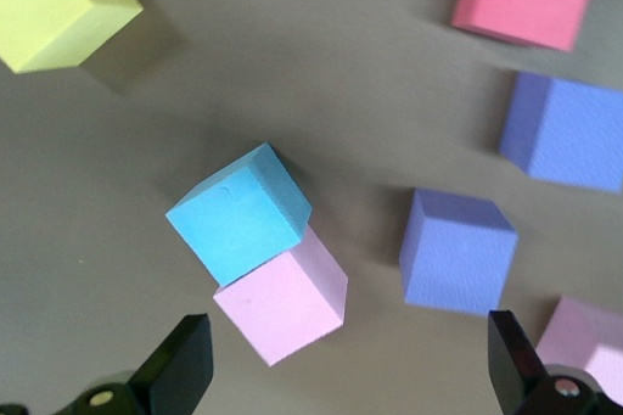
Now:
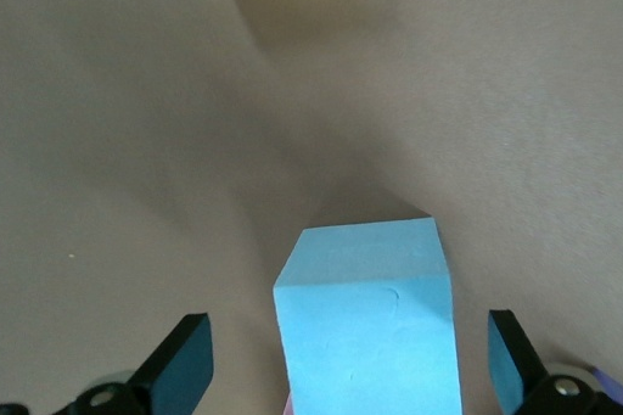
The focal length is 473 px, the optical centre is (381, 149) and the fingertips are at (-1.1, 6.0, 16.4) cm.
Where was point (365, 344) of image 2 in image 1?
[227, 222]
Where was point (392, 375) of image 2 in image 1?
[250, 232]
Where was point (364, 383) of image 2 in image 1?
[239, 243]
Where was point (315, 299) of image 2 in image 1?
[188, 210]
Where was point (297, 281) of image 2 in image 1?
[177, 206]
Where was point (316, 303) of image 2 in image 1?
[190, 211]
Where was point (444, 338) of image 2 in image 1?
[266, 200]
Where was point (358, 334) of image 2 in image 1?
[220, 218]
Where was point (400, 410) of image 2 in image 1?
[265, 250]
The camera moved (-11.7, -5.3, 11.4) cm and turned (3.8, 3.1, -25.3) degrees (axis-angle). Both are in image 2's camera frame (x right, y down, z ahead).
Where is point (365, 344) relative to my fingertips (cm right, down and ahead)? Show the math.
In image 1: (227, 222)
Lens distortion: small
Corrected for the turn = (227, 222) rotated by (-3.8, -3.1, 25.3) degrees = (174, 174)
Shift in x = 174 - 365 = -191 px
Pixels from centre = 174 - 381 = -207 px
Depth = (focal length · move right - pixels from centre · move ahead) / shift = (473 · (-11.7) - (-207) · 11.4) / (-191) = (-5534.1 - (-2359.8)) / (-191) = -3174.3 / (-191) = 16.6 cm
Right of the camera = (x - centre x) · depth / focal length = (365 - 381) · 16.6 / 473 = -0.6 cm
Down from the camera = (y - centre y) · depth / focal length = (344 - 149) · 16.6 / 473 = 6.8 cm
From the fingertips = (right, down, depth) - fingertips = (-0.6, 6.8, 16.6) - (-1.1, 6.0, 16.4) = (0.5, 0.8, 0.2) cm
Between the fingers? yes
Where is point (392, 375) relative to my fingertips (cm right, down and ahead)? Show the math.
In image 1: (250, 232)
Lens distortion: small
Corrected for the turn = (250, 232) rotated by (-3.8, -3.1, 25.3) degrees = (191, 194)
Shift in x = 191 - 392 = -201 px
Pixels from centre = 191 - 381 = -190 px
Depth = (focal length · move right - pixels from centre · move ahead) / shift = (473 · (-11.7) - (-190) · 11.4) / (-201) = (-5534.1 - (-2166)) / (-201) = -3368.1 / (-201) = 16.8 cm
Right of the camera = (x - centre x) · depth / focal length = (392 - 381) · 16.8 / 473 = 0.4 cm
Down from the camera = (y - centre y) · depth / focal length = (375 - 149) · 16.8 / 473 = 8.0 cm
From the fingertips = (right, down, depth) - fingertips = (0.4, 8.0, 16.8) - (-1.1, 6.0, 16.4) = (1.5, 2.0, 0.4) cm
Between the fingers? no
